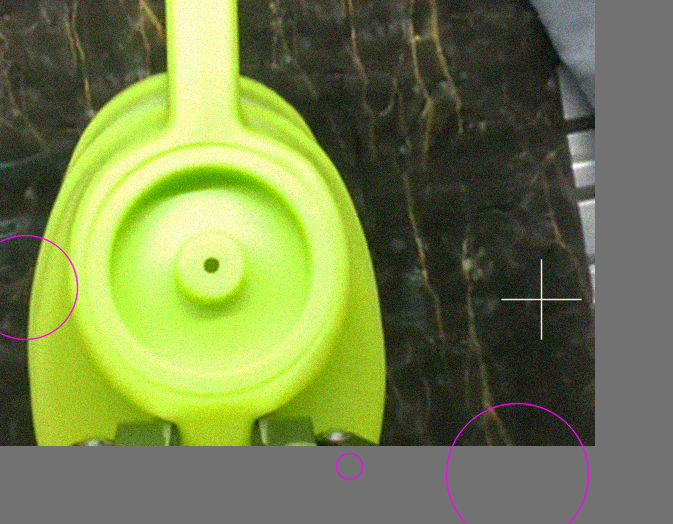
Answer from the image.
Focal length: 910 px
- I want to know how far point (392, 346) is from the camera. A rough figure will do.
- 52 cm.
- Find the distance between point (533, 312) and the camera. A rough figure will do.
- 54 cm.
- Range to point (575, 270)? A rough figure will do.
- 54 cm.
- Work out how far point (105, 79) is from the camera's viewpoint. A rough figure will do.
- 47 cm.
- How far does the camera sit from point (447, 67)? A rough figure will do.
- 51 cm.
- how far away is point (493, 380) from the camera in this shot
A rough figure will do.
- 54 cm.
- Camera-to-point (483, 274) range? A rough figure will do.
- 53 cm.
